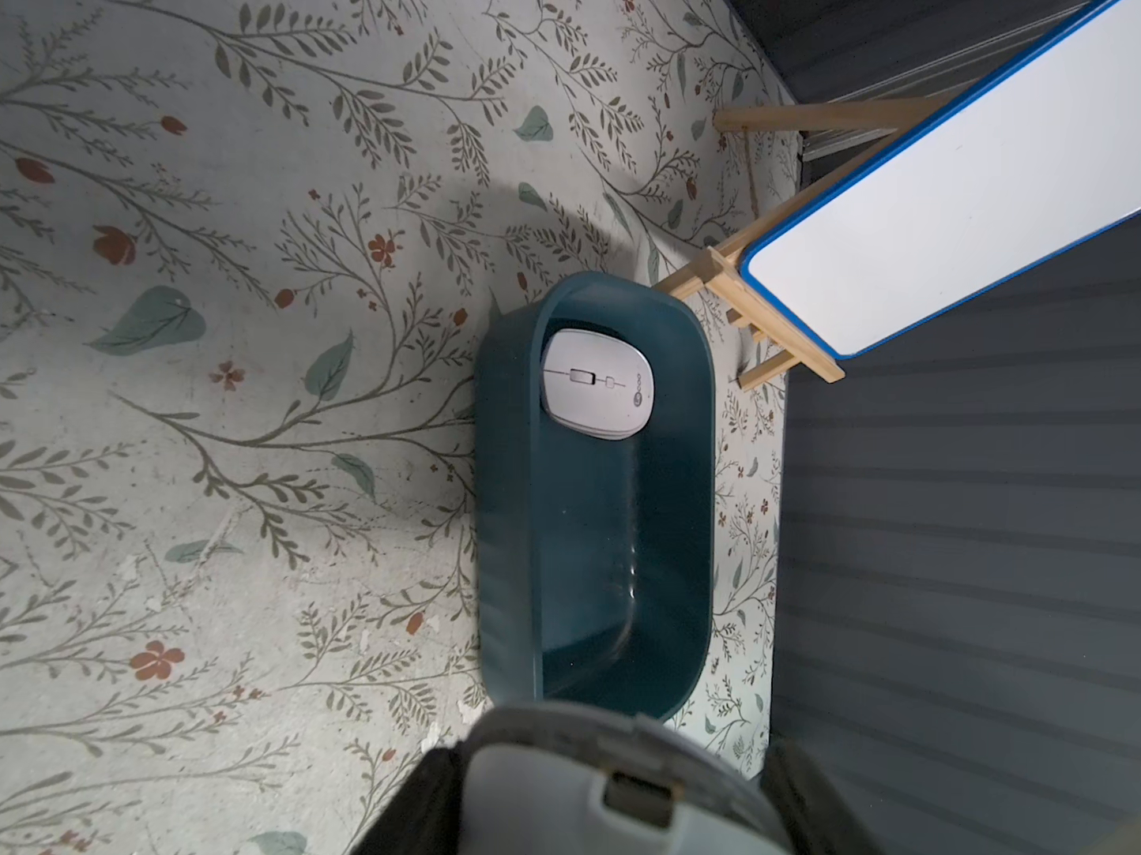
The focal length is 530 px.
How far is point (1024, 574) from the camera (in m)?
0.520
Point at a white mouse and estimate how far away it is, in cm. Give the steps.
Pixel: (596, 372)
Edges: (580, 431), (612, 337)
Size in pixels = sqrt((612 - 580)**2 + (431 - 337)**2) = 99 px
Real size ~ 5.6 cm
Distance from the camera = focal length * real size / size in pixels = 530 * 5.6 / 99 = 30.0 cm
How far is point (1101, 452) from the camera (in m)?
0.489
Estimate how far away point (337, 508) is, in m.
0.239
